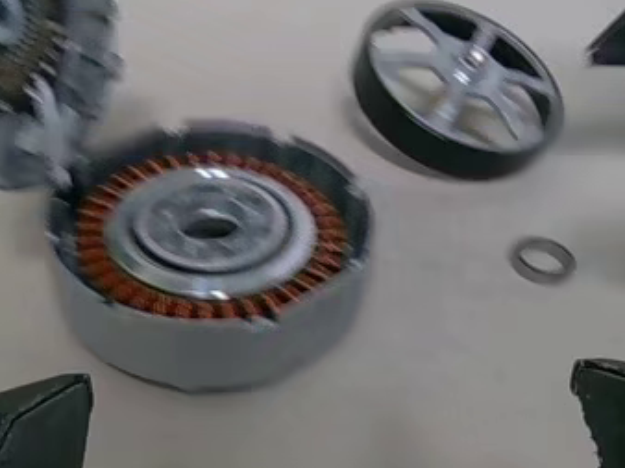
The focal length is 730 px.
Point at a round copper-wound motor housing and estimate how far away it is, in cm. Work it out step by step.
Location: (211, 239)
Opposite edges: (56, 257), (367, 257)
Size in pixels = 367 − 56 = 311 px
Real size ≈ 6.9 cm
Distance = focal length × real size ÷ size in pixels = 730 × 6.9 ÷ 311 = 16.2 cm
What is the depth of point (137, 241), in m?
0.16
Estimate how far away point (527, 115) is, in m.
0.23
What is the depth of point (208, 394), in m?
0.16
